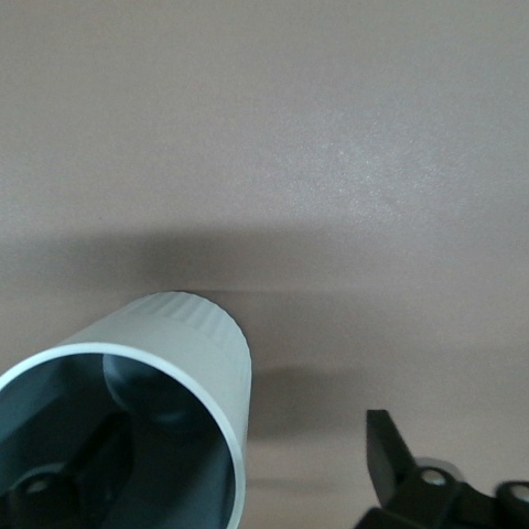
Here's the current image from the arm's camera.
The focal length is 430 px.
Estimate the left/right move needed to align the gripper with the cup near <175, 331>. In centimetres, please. 2.5 centimetres left.
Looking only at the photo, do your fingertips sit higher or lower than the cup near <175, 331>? Lower.
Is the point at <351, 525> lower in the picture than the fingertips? Yes.
